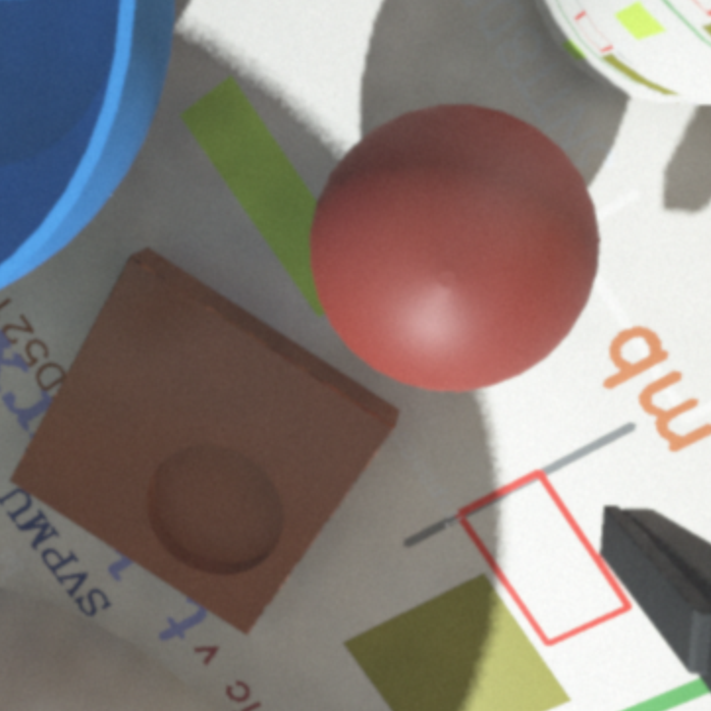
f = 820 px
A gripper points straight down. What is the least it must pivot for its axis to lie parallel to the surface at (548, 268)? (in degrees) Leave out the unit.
54

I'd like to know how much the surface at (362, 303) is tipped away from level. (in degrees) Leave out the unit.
36

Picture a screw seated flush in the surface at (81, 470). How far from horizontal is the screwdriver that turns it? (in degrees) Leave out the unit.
90

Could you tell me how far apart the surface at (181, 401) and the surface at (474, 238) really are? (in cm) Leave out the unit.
7.8

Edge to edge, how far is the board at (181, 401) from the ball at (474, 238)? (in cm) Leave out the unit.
1.6

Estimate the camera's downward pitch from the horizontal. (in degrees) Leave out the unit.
71

